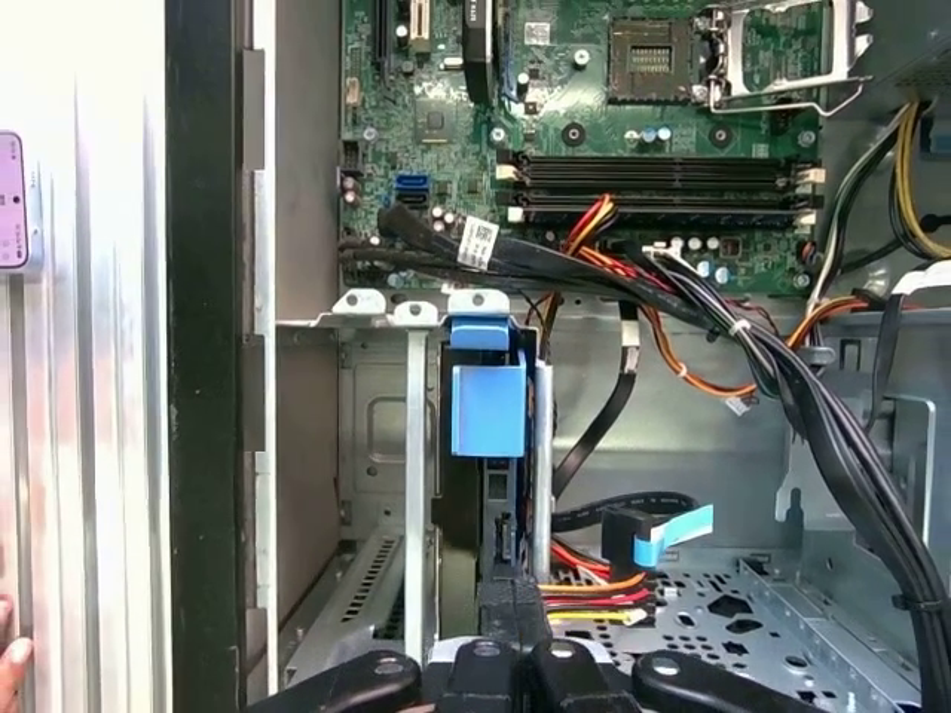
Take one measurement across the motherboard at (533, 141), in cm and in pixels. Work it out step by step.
Actual size ≈ 24.4 cm
Edges: (343, 137), (818, 149)
Size in the image = √((818 - 343)² + (149 - 137)²) = 475 px
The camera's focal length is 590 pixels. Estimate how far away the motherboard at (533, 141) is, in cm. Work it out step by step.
Depth = focal length · actual size / size in the image = 590 · 24.4 / 475 = 30.3 cm
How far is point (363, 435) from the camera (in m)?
0.327
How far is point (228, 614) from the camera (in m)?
0.158
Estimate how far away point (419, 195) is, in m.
0.301
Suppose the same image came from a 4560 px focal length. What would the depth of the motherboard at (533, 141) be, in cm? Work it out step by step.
Depth = focal length · actual size / size in the image = 4560 · 24.4 / 475 = 234.2 cm
